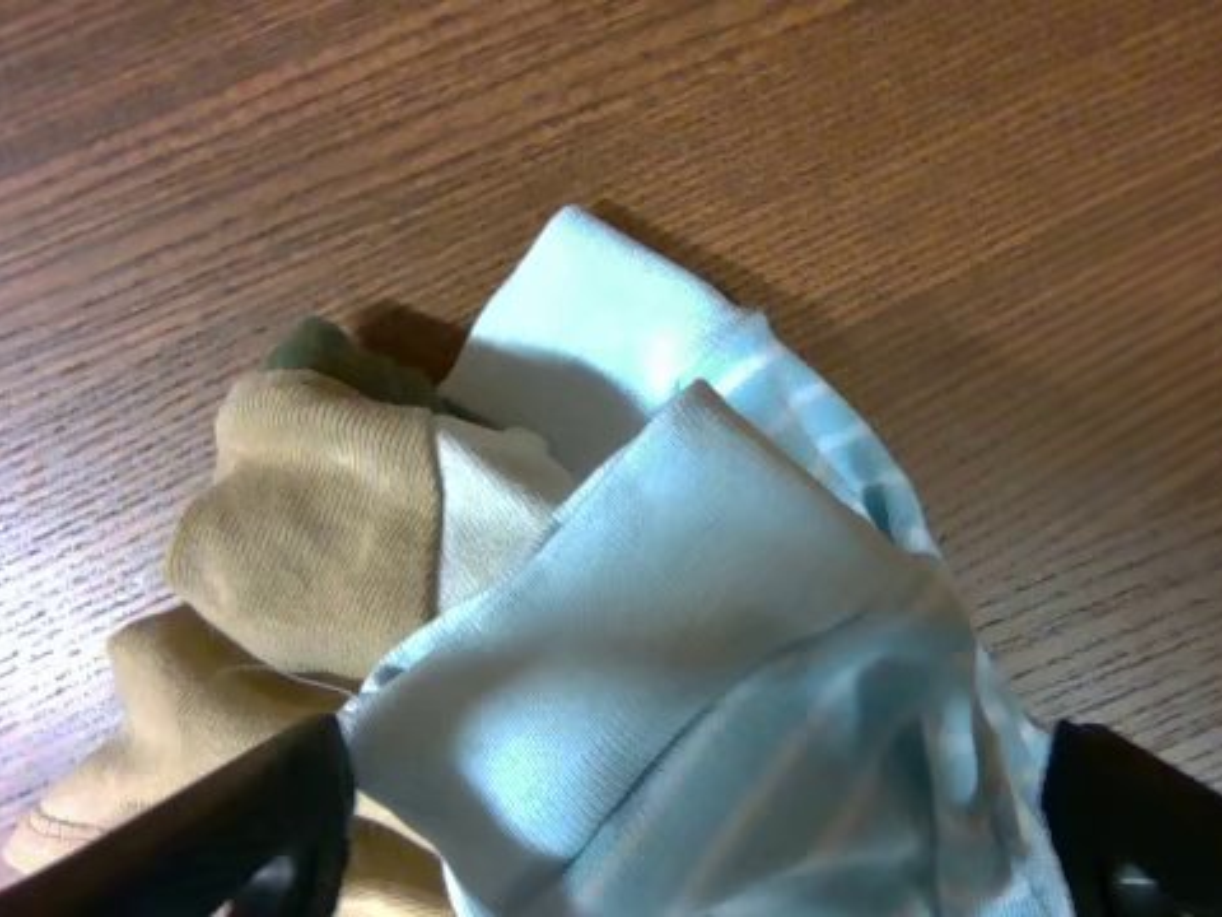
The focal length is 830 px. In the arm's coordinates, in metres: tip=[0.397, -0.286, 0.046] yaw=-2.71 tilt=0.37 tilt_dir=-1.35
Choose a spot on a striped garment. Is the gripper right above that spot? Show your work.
Striped garment: pixel (701, 727)
Spot straight below the gripper: (713, 741)
Error right in the picture: about -0.001 m
Error up in the picture: about 0.002 m
Picture right, in the arm's axes = (cos(yaw), sin(yaw)) = (cos(-2.71), sin(-2.71)) = (-0.908, -0.418)
Picture up, in the arm's axes = (-sin(yaw), cos(yaw)) = (0.418, -0.908)
Move = error right * picture right + error up * picture up = -0.001 * (-0.908, -0.418) + 0.002 * (0.418, -0.908) = (0.002, -0.001) m
Target = tip + move = (0.397, -0.286) + (0.002, -0.001) = (0.399, -0.287) m
Length of the move = sqrt(0.002^2 + (-0.001)^2) = 0.002 m
Lined up (within 0.02 m)? 0.002 < 0.02, so yes
